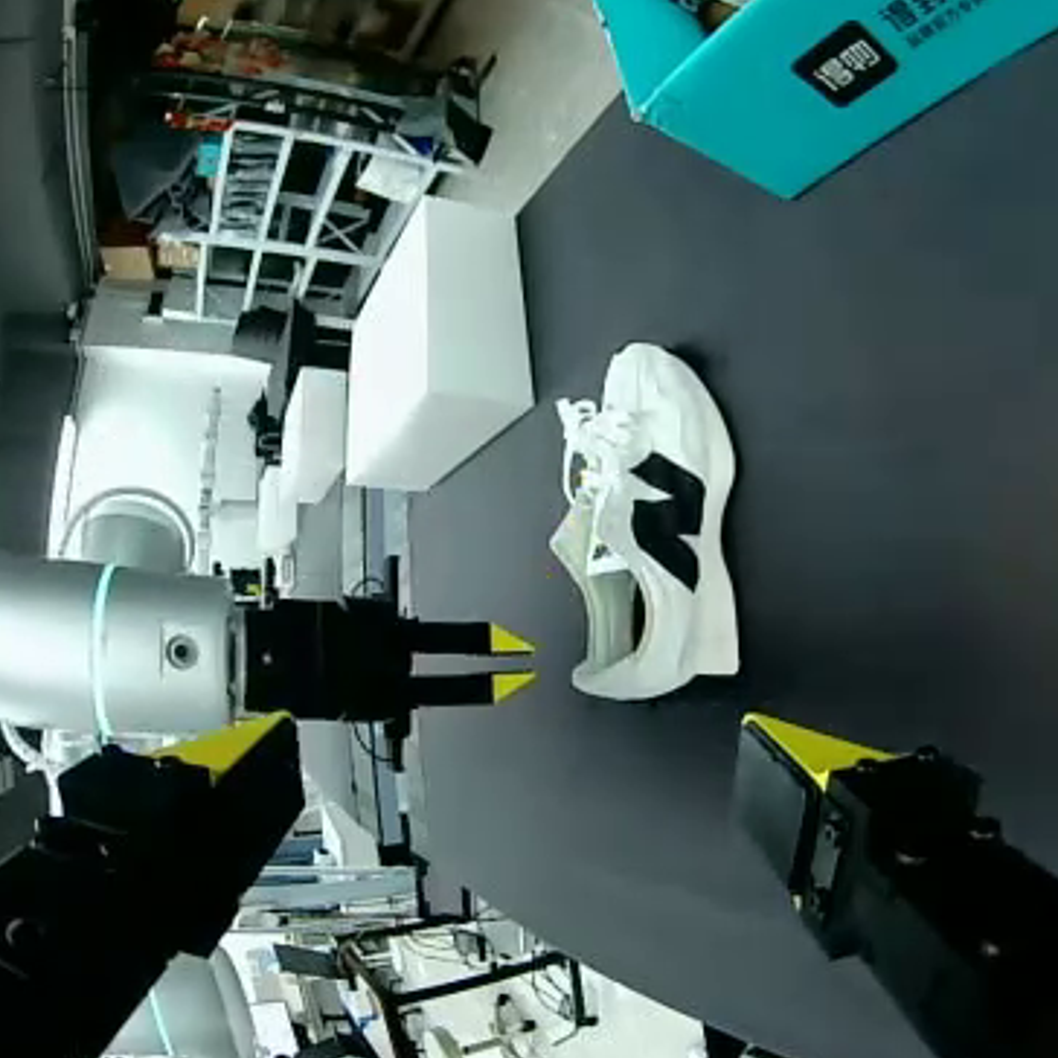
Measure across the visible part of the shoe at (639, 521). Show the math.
True size ≈ 12.2 cm
Endpoints: (562, 523), (721, 520)
Apparent size = √((721 - 562)² + (523 - 520)²) = 159 px
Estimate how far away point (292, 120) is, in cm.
273.7
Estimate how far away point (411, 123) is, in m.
2.95
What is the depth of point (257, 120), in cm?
264.1
